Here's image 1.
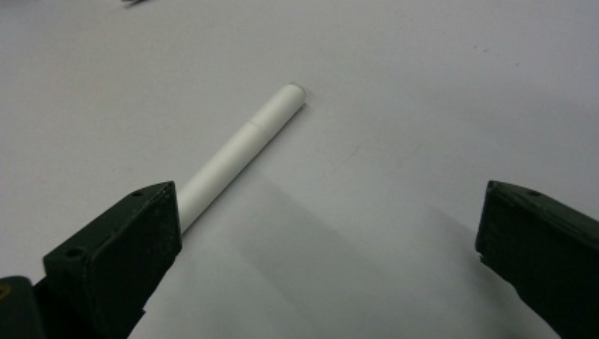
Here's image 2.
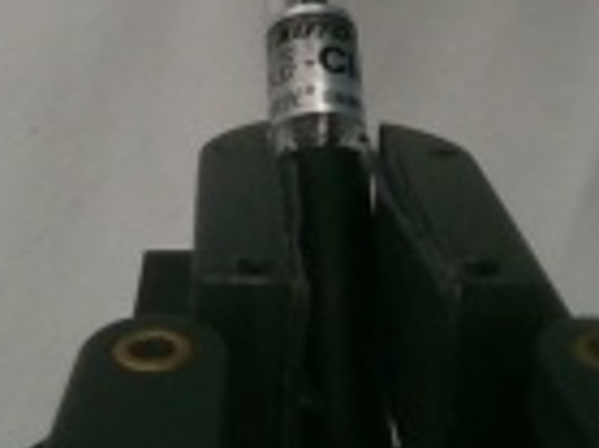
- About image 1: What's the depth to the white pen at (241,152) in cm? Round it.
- 13 cm
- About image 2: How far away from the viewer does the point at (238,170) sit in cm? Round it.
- 9 cm
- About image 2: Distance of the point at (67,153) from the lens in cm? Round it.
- 17 cm
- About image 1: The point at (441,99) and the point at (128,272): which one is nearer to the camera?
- the point at (128,272)
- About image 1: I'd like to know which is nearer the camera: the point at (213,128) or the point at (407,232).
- the point at (407,232)
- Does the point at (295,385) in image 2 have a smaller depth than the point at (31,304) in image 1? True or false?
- false
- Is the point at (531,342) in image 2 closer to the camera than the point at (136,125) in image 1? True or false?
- true
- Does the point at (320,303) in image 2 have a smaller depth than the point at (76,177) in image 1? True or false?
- true
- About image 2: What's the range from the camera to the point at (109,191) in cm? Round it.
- 17 cm
